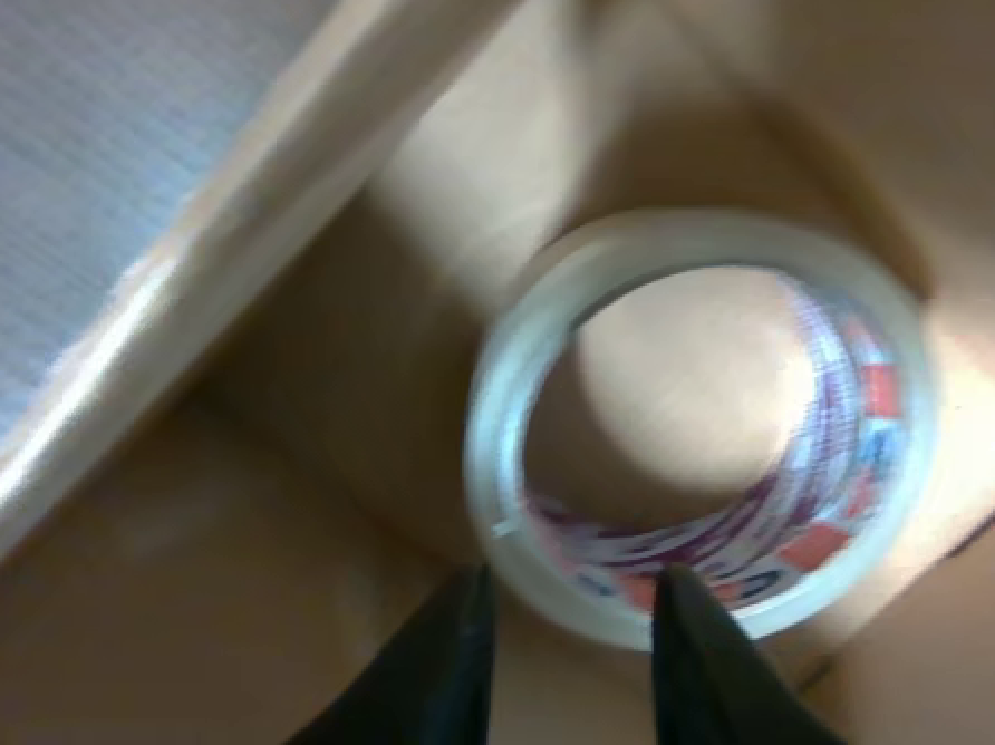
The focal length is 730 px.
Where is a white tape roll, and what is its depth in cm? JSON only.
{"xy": [781, 552], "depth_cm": 16.4}
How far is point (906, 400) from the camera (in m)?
0.144
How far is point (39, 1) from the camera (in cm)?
13.6
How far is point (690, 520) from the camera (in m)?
0.191
